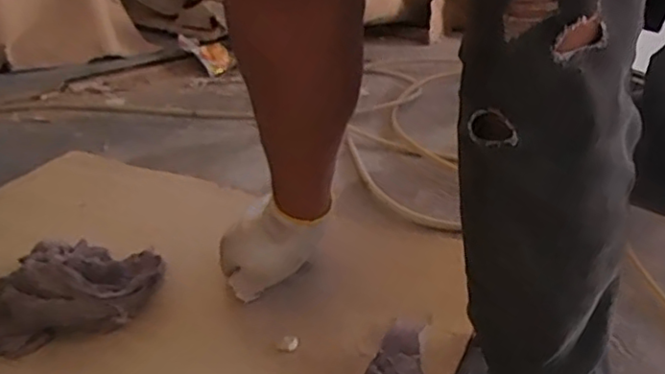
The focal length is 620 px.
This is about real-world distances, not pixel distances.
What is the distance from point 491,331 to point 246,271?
0.260 meters

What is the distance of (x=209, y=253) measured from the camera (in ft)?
2.324

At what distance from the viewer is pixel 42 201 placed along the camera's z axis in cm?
79.5

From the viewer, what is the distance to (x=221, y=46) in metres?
1.467

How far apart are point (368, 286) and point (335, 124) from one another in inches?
17.13

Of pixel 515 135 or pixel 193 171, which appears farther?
pixel 193 171

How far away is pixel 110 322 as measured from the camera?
60.2 cm

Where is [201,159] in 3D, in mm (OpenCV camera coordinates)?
(-216, -46, 1146)

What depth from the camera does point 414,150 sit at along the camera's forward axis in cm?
113.8

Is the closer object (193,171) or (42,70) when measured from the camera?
(193,171)

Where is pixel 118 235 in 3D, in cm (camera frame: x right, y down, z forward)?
(-22.4, 5.4, 73.6)

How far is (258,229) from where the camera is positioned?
1.987 ft

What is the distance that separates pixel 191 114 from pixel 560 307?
96.5cm

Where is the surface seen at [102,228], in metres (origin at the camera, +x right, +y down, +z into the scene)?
(-0.244, 0.047, 0.747)

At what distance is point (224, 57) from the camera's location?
4.822 feet

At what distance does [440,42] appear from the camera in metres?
1.658

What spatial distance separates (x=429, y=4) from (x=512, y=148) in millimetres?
1350

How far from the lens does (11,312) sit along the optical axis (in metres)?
0.602

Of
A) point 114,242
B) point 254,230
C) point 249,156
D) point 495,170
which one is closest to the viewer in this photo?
point 495,170

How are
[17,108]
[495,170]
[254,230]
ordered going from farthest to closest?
1. [17,108]
2. [254,230]
3. [495,170]

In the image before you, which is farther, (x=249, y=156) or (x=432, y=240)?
(x=249, y=156)

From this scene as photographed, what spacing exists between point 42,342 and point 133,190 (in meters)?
0.262

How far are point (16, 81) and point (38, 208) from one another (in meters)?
0.626
